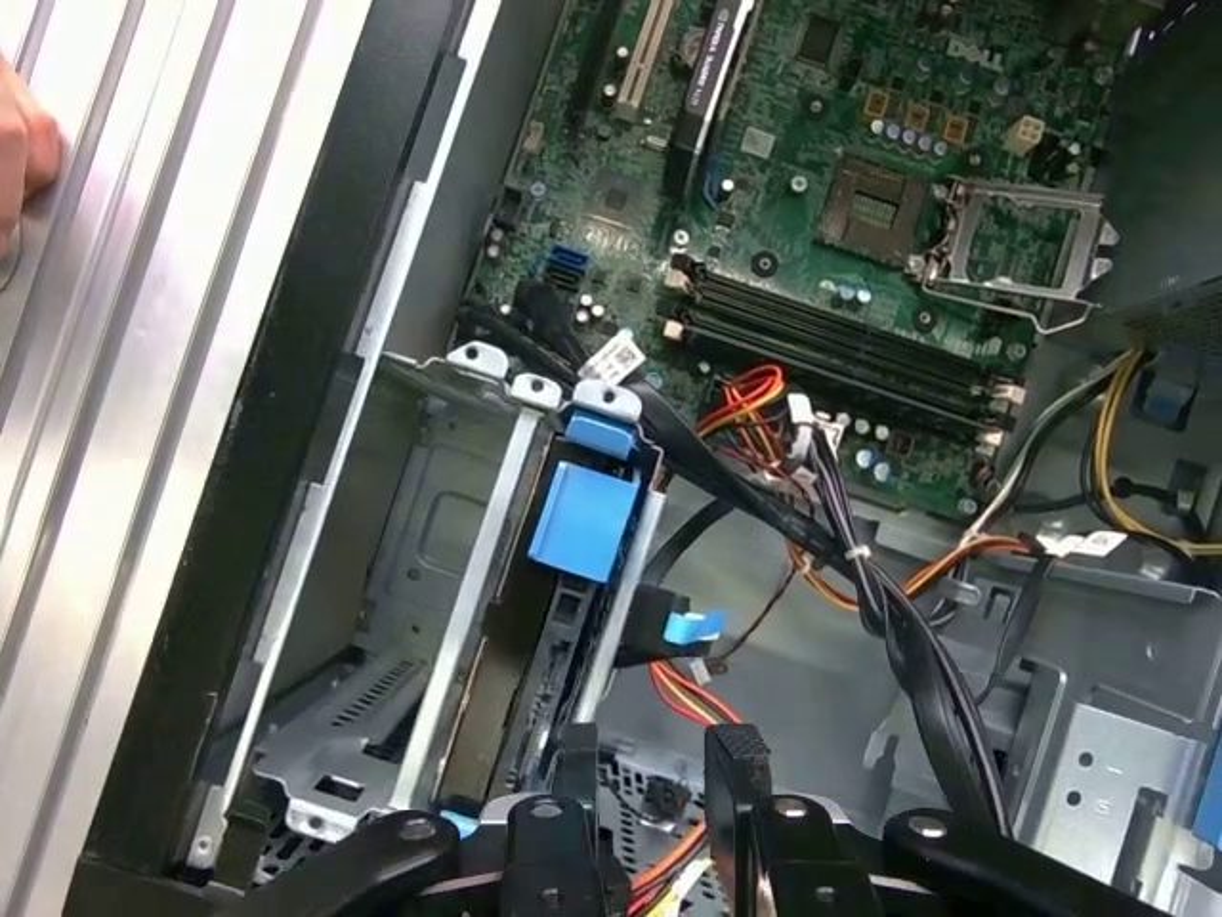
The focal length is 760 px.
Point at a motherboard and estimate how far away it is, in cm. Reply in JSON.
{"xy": [749, 182], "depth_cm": 33.5}
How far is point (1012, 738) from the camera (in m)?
0.33
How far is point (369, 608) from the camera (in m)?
0.34
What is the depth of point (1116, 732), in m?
0.19
